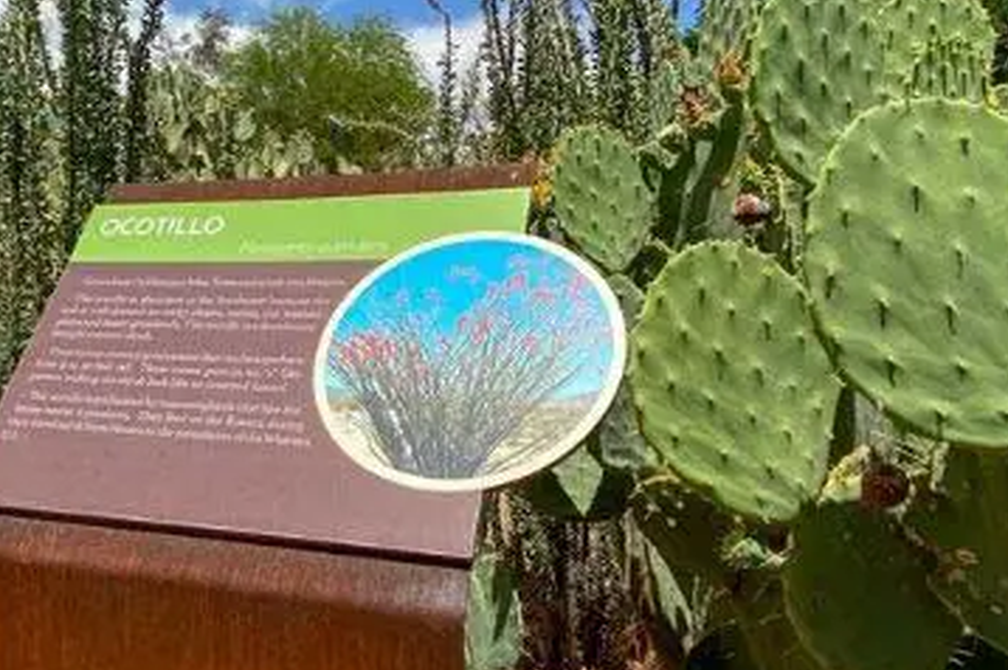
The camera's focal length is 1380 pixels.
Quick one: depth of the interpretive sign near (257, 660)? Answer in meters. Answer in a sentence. Relative to the camera, the interpretive sign near (257, 660) sits at a depth of 1.16 m.
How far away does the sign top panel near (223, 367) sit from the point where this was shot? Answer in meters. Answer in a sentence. The sign top panel near (223, 367) has a depth from the camera of 1.29 m.
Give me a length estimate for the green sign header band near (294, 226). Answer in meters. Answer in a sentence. Judging from the image, the green sign header band near (294, 226) is about 0.44 m long.
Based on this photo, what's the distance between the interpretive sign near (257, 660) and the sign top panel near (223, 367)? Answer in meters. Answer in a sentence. The Euclidean distance from the interpretive sign near (257, 660) to the sign top panel near (223, 367) measures 0.28 m.
